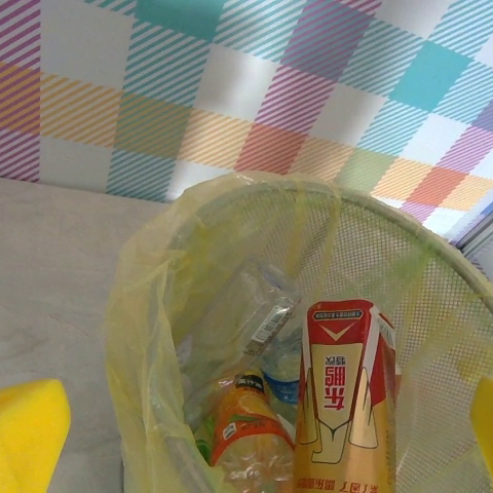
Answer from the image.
Operator: If a detector's box slid from the orange-labelled bottle at pixel column 242, row 437 onto the red-and-gold bottle at pixel column 346, row 395 by mistake, did it slide left or right?
Robot: Right
Operator: Taking the red-and-gold bottle at pixel column 346, row 395 as zero, is the gripper's sideways error toward the camera's right or left?
Robot: Left
